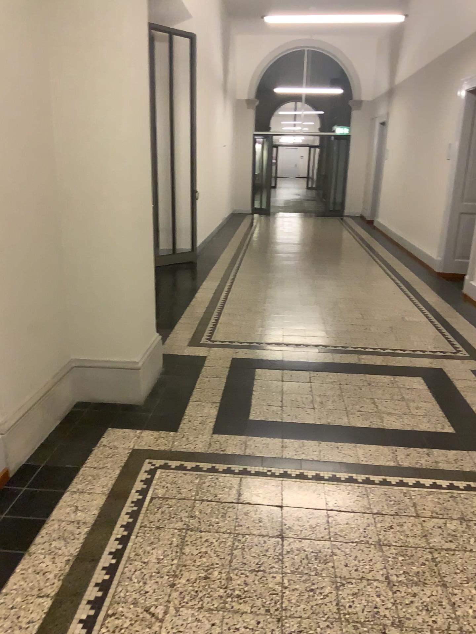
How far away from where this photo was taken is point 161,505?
2.37 metres

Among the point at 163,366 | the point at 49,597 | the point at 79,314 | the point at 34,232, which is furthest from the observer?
the point at 163,366

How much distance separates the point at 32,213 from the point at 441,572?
8.05 feet

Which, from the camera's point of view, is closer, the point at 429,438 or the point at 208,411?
the point at 429,438

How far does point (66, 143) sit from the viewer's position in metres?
2.95

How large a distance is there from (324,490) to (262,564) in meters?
0.60

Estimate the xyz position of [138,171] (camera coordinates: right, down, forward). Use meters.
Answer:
(-0.56, -0.80, 3.02)

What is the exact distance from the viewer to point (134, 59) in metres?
2.85

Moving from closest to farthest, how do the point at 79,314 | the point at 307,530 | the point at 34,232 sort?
the point at 307,530, the point at 34,232, the point at 79,314

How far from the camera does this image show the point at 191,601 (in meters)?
1.86

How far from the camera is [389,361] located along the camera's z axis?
411 centimetres

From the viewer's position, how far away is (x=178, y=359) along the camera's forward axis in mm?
4078

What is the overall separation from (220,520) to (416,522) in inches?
33.7

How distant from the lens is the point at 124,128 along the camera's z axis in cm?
294

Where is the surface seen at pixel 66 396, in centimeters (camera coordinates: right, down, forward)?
(-102, 52, 317)

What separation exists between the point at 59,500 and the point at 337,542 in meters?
1.24

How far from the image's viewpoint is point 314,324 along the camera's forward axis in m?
4.91

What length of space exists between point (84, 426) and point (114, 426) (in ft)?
0.55

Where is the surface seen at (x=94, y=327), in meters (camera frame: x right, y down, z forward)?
(-0.89, 0.11, 3.30)

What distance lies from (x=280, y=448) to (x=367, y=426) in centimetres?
60

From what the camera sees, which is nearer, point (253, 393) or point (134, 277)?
point (134, 277)

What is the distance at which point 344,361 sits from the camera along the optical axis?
13.4ft

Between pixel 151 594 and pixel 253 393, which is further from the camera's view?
pixel 253 393
